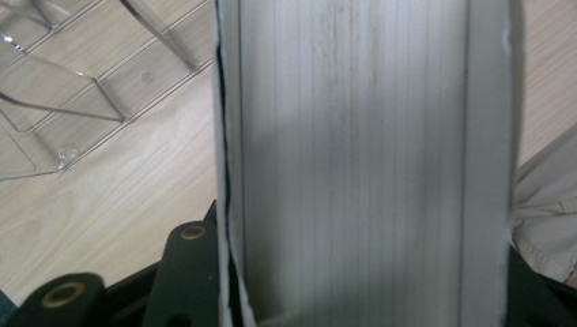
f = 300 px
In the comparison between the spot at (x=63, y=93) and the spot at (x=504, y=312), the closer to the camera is the spot at (x=504, y=312).
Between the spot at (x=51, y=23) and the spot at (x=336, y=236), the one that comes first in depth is the spot at (x=336, y=236).
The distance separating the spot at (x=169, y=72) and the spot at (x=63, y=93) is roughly 96 millimetres.
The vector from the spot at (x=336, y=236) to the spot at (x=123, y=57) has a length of 277 millimetres.
